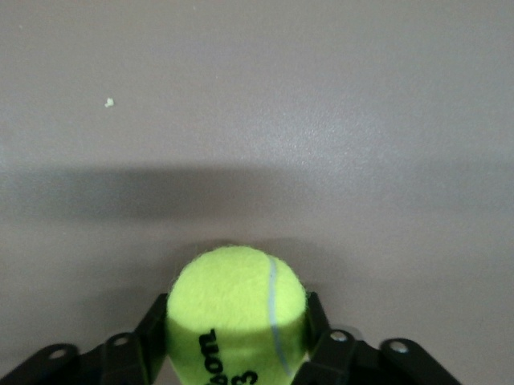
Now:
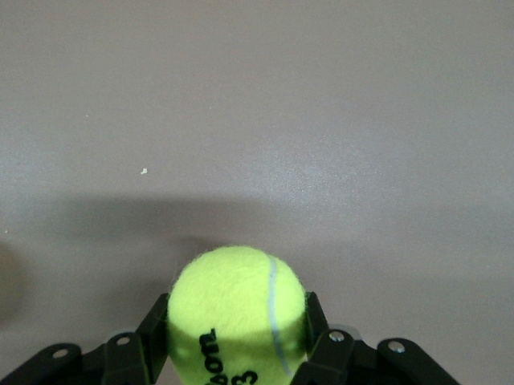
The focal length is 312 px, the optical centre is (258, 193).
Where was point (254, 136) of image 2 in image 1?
[259, 46]
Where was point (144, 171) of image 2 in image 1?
[110, 103]
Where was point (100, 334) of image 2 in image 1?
[73, 320]
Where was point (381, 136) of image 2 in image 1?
[437, 37]
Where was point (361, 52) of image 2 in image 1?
out of view
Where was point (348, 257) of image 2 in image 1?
[392, 207]
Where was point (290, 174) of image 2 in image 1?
[310, 97]
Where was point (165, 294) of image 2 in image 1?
on the gripper
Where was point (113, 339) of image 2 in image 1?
on the gripper
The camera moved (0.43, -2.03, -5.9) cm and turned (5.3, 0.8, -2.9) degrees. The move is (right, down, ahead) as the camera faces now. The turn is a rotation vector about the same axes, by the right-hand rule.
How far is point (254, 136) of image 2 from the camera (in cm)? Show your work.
Match in image 1: (259, 46)
Lens distortion: small
Corrected for the turn = (259, 46) rotated by (-5.3, -0.8, 2.9) degrees = (261, 80)
Parallax in y = 80 − 136 = -56 px
Pixels from centre = 80 − 193 = -113 px
Depth = (focal length × move down − pixels from centre × move ahead) ÷ parallax = (312 × (-2.03) − (-113) × (-5.9)) ÷ (-56) = (-633.36 − 666.7) ÷ (-56) = -1300.06 ÷ (-56) = 23.2 cm
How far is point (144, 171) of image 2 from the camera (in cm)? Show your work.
Match in image 1: (110, 103)
Lens distortion: small
Corrected for the turn = (110, 103) rotated by (-5.3, -0.8, 2.9) degrees = (112, 126)
Parallax in y = 126 − 171 = -45 px
Pixels from centre = 126 − 193 = -67 px
Depth = (focal length × move down − pixels from centre × move ahead) ÷ parallax = (312 × (-2.03) − (-67) × (-5.9)) ÷ (-45) = (-633.36 − 395.3) ÷ (-45) = -1028.66 ÷ (-45) = 22.9 cm
